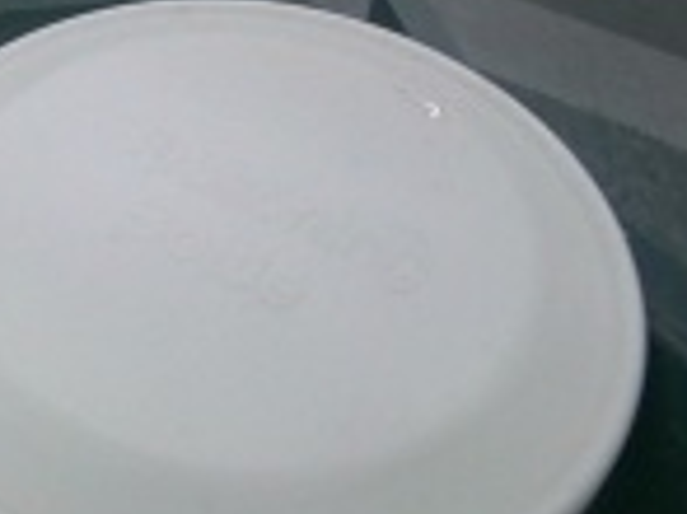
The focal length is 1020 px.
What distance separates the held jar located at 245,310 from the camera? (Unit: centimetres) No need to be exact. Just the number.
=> 7
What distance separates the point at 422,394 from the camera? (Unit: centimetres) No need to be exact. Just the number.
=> 7
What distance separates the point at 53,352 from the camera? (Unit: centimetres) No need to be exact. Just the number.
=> 7
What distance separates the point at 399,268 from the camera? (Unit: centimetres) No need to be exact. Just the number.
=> 8
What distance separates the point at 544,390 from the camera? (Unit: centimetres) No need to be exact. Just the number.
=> 7
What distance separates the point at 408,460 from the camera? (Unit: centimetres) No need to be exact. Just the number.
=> 7
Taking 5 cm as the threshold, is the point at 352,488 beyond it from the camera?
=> yes
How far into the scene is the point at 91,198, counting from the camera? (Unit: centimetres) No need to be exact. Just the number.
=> 8
